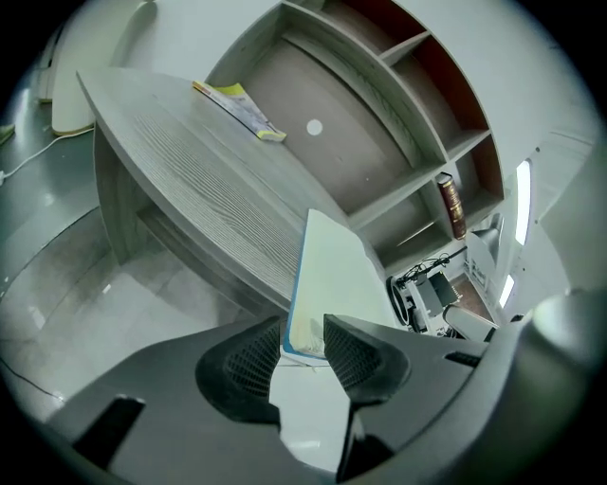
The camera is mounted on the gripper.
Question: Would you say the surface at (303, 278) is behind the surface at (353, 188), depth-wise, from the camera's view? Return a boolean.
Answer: False

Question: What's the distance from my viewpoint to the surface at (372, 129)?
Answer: Approximately 34.4 centimetres

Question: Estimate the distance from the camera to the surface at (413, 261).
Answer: Approximately 43.8 centimetres

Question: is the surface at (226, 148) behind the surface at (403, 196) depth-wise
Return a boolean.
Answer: False

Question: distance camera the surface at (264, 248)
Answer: Approximately 11.3 centimetres

